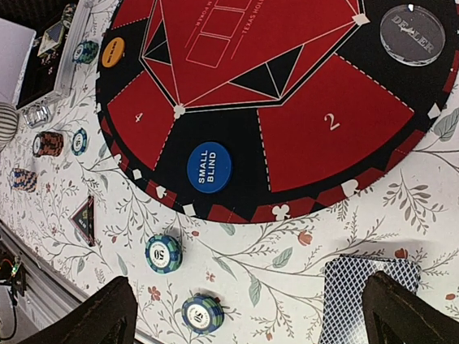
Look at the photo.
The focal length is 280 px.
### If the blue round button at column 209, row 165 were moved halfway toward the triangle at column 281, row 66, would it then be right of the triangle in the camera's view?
No

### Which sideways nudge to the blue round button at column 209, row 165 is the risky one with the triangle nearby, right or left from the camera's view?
Right

